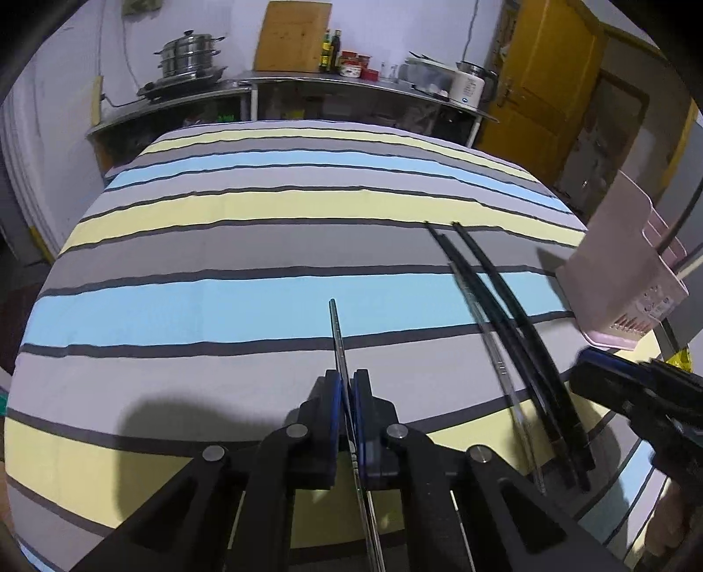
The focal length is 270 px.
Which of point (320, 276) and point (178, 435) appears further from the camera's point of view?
point (320, 276)

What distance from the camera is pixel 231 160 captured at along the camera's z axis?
0.823 feet

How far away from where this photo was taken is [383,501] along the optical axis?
9.8 centimetres

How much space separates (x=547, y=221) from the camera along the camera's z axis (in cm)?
30.4

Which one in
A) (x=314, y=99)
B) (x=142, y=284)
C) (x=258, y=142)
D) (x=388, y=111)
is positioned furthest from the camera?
(x=388, y=111)

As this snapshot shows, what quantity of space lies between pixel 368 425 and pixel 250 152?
313mm

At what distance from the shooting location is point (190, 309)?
139 millimetres

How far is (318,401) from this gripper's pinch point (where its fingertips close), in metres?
0.035

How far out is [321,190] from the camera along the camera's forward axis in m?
0.228

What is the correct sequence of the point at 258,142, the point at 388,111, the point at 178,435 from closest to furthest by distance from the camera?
the point at 178,435
the point at 258,142
the point at 388,111

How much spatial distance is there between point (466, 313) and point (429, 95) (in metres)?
1.254

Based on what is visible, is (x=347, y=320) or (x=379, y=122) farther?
(x=379, y=122)

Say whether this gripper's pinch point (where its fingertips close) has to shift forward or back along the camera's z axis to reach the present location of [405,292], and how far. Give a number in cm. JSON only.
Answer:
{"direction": "forward", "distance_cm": 4.0}

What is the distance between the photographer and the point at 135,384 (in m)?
0.106

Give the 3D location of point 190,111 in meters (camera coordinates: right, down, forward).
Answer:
(-0.643, -0.793, 0.741)

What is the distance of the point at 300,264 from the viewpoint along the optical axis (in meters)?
0.171

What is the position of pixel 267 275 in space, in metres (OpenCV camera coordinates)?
(-0.050, -0.019, 0.162)

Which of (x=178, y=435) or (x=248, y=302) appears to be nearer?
(x=178, y=435)

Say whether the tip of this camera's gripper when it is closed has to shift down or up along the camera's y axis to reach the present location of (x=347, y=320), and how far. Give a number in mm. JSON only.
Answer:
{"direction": "up", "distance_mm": 27}

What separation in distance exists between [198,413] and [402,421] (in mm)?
99

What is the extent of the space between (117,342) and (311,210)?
172 millimetres

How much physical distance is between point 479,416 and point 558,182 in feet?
12.423

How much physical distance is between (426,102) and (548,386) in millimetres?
1516

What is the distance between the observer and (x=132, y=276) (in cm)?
14.3

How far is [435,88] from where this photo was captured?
37.65 inches

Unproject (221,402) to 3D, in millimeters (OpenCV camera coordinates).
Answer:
(-61, 46, 113)

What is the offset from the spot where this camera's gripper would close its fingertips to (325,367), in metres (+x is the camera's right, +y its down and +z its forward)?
(-0.011, -0.004, 0.003)
